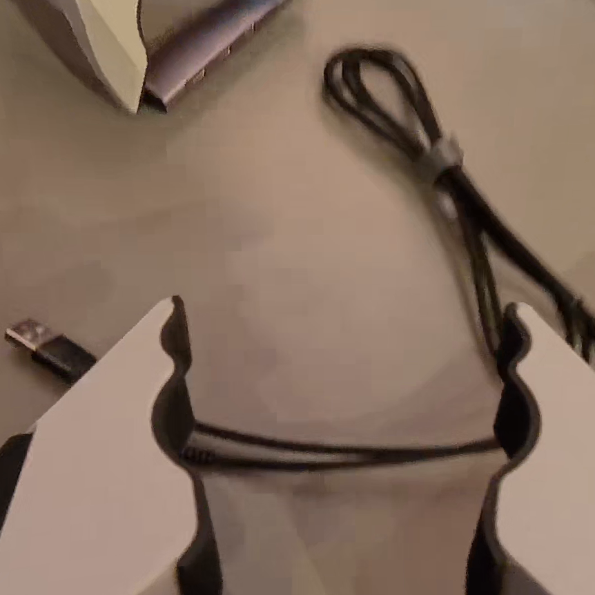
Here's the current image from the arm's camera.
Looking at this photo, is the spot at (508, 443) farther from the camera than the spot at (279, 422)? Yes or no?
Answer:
No.
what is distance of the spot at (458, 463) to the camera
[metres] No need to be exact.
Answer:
Estimated at 0.21 m.
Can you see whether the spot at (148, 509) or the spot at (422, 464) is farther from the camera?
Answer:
The spot at (422, 464), I'd say.
